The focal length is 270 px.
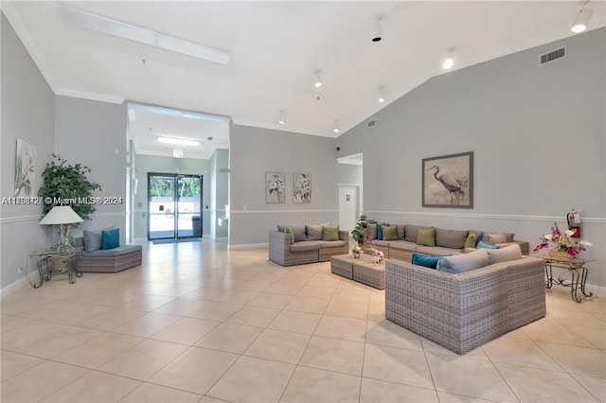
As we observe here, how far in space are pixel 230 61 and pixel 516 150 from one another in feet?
17.7

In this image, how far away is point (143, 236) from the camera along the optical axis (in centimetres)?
968

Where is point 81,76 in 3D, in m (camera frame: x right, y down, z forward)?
(-4.29, -2.43, 5.29)

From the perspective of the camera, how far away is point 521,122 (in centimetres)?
474

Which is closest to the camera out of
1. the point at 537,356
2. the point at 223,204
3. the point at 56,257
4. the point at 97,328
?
the point at 537,356

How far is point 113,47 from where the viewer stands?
4.54 m

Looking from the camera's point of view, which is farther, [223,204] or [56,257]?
[223,204]

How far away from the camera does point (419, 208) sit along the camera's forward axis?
6.45 meters

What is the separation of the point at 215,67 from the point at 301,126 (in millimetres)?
3647

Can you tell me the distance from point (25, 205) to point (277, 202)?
5.39 metres

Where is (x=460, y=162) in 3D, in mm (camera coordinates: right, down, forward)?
(3247, -809, 5609)

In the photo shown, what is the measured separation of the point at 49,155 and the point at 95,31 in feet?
8.98

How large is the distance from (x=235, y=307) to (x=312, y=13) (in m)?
4.25

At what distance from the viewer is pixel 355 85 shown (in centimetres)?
627

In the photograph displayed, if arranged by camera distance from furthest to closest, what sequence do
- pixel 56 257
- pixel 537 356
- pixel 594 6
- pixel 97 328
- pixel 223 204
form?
pixel 223 204, pixel 56 257, pixel 594 6, pixel 97 328, pixel 537 356

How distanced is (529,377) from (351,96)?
621 cm

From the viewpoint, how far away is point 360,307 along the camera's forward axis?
3479 mm

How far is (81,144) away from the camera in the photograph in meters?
5.82

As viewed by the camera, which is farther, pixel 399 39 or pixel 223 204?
pixel 223 204

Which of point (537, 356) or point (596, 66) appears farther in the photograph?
point (596, 66)

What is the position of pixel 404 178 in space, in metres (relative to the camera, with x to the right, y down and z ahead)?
(2.54, -0.58, 6.80)

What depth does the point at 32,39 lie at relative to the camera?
4.23m

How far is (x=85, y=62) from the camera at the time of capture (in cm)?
490
